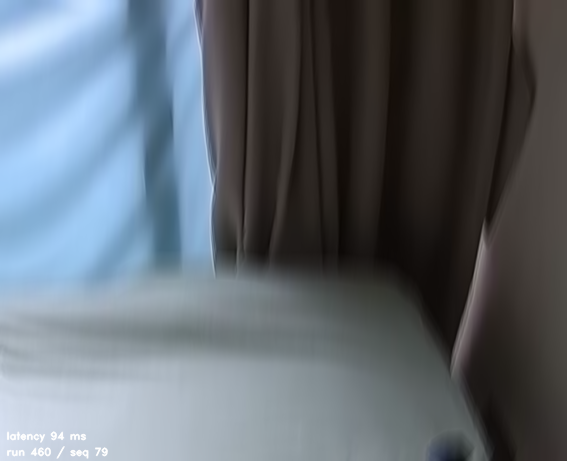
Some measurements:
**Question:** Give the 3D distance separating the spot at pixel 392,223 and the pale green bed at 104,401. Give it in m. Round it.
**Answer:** Roughly 0.66 metres in a straight line.

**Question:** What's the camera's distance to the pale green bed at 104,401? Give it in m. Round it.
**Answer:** 0.73 metres from the camera.

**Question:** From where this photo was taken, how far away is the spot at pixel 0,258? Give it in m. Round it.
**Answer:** 1.15 metres.

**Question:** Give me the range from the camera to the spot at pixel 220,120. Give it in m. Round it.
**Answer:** Looks like 0.88 metres.

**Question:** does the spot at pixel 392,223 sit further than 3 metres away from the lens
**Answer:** no

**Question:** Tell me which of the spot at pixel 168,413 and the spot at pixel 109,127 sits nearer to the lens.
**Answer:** The spot at pixel 168,413 is closer.

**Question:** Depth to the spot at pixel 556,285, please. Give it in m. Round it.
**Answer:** The spot at pixel 556,285 sits about 0.79 metres away.

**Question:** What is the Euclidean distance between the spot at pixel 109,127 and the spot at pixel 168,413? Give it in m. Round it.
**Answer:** Just about 0.62 metres.

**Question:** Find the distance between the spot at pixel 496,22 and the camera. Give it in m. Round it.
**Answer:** Somewhere near 0.82 metres.

